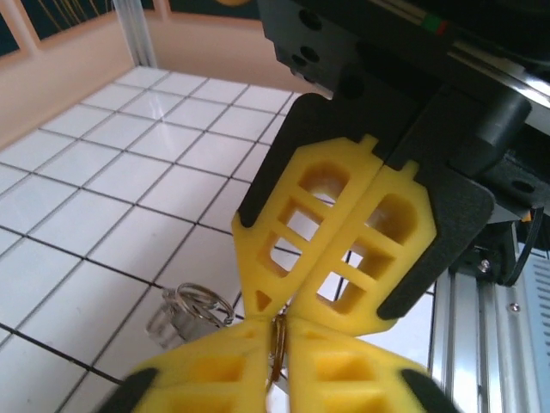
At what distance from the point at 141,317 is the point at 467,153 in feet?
1.181

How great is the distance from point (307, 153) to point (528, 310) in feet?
1.288

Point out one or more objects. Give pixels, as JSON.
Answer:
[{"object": "keyring", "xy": [277, 347]}, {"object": "silver ring", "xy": [196, 303]}]

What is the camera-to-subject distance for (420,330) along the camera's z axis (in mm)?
342

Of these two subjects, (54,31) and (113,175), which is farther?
(54,31)

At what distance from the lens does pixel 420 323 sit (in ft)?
1.140

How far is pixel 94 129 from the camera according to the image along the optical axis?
617 millimetres

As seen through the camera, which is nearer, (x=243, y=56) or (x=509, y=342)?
(x=509, y=342)

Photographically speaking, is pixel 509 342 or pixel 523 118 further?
pixel 509 342

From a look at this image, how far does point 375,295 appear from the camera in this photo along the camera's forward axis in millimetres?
86

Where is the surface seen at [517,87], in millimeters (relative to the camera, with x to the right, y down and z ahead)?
(56, -27, 76)

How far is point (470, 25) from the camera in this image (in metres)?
0.076

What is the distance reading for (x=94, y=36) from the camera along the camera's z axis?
73.4cm

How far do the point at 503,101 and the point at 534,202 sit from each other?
5.0 cm

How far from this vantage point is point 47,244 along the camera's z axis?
0.430 metres

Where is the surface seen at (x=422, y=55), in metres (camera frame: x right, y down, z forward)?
(0.033, -0.034, 0.075)

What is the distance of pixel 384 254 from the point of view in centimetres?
8.5

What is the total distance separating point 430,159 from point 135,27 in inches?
35.83
